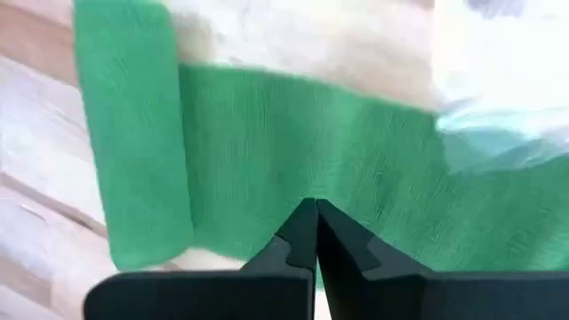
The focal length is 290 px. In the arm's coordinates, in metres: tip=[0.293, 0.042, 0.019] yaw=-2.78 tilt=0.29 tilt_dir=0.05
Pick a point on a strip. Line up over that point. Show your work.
Strip: at (338, 151)
Where the gripper would land: (326, 190)
Gap right in the picture ≈ 0.004 m
Gap up in the picture ≈ 0.018 m
Picture right, in the arm's axes = (cos(yaw), sin(yaw)) = (cos(-2.78), sin(-2.78)) = (-0.935, -0.354)
Picture up, in the arm's axes = (-sin(yaw), cos(yaw)) = (0.354, -0.935)
Move = gap right · picture right + gap up · picture up = 0.004 · (-0.935, -0.354) + 0.018 · (0.354, -0.935) = (0.003, -0.018) m
New position = tip + move = (0.293, 0.042) + (0.003, -0.018) = (0.296, 0.024) m
Distance to move = √(0.003² + (-0.018)²) = 0.018 m
Lined up before the move (within 0.02 m)? 0.018 < 0.02, so yes
